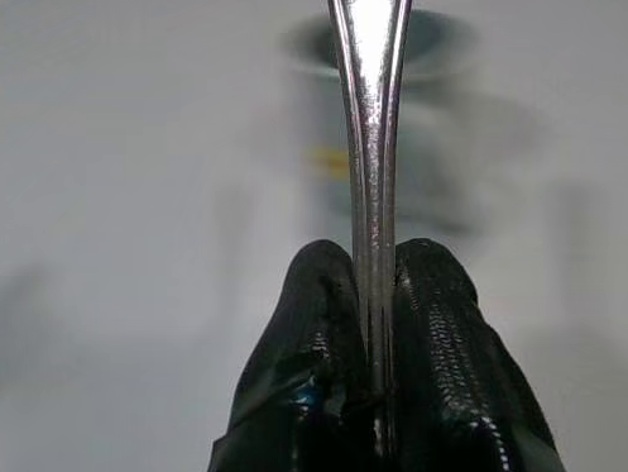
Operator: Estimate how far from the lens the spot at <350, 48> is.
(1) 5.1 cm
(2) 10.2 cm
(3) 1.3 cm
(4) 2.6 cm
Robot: 2
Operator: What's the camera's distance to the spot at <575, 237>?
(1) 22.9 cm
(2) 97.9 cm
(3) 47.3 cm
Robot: 1
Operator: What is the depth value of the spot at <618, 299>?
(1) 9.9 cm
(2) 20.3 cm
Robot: 2
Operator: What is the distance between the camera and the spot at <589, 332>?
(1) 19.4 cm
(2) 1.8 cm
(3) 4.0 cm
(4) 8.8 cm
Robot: 1
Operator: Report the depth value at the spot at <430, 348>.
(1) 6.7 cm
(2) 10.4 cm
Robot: 1
